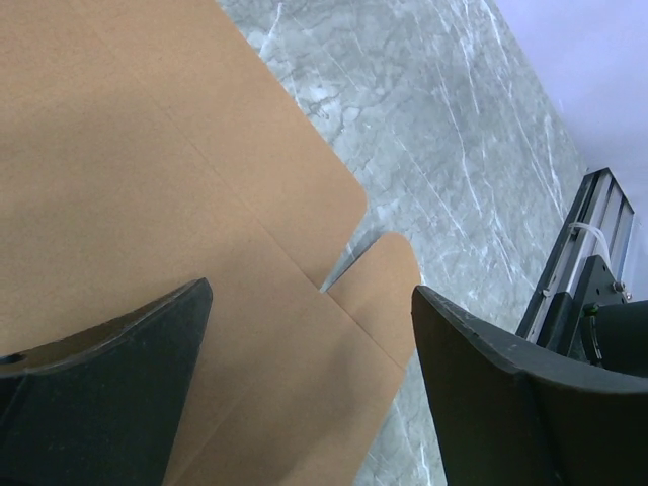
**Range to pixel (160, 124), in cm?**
Estimated at 16.5cm.

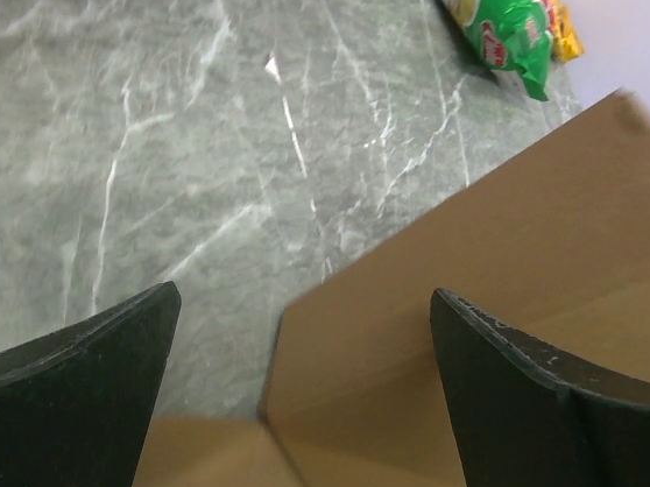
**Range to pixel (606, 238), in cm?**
Estimated at 12.3cm.

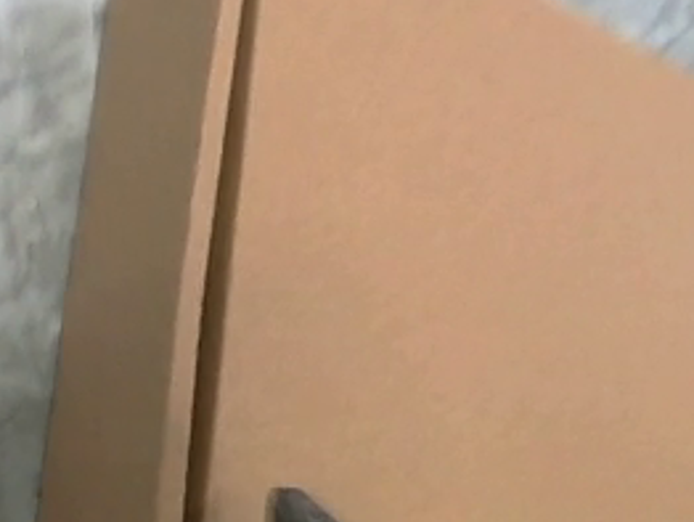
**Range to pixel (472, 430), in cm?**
Estimated at 21.4cm.

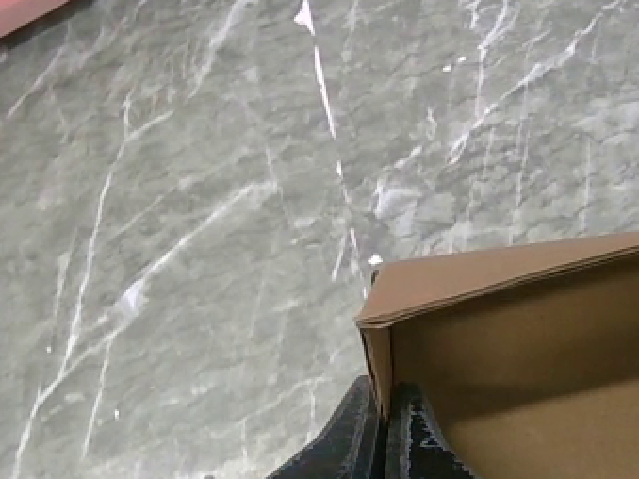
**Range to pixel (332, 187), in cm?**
Estimated at 39.2cm.

